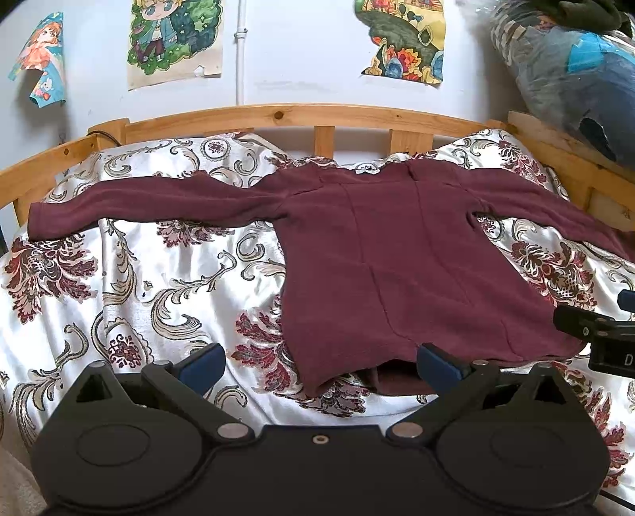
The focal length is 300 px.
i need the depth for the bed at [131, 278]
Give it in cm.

29.4

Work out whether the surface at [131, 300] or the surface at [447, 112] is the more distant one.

surface at [447, 112]

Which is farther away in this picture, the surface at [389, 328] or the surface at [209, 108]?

surface at [209, 108]

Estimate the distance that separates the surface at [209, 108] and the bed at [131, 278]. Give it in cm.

53.1

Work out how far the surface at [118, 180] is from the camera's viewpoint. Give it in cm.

36.5

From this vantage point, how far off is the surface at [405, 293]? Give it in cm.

33.2

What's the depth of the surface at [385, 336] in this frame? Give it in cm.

27.2

